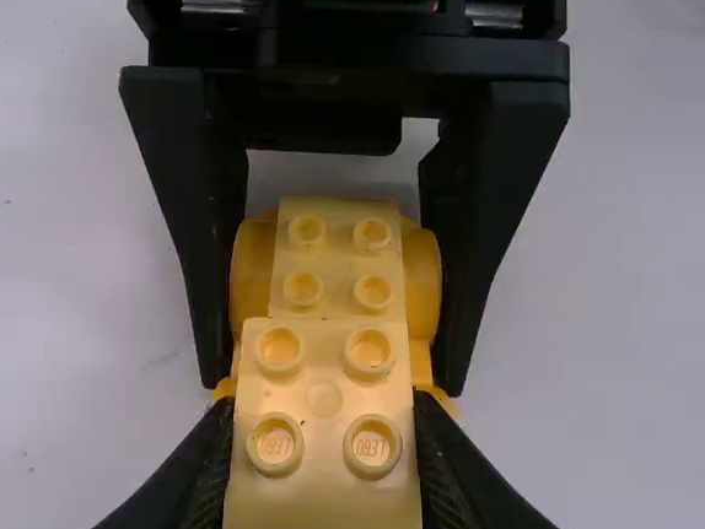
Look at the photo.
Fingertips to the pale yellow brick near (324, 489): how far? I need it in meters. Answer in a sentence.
Measured at the fingertips, my distance to the pale yellow brick near (324, 489) is 0.018 meters.

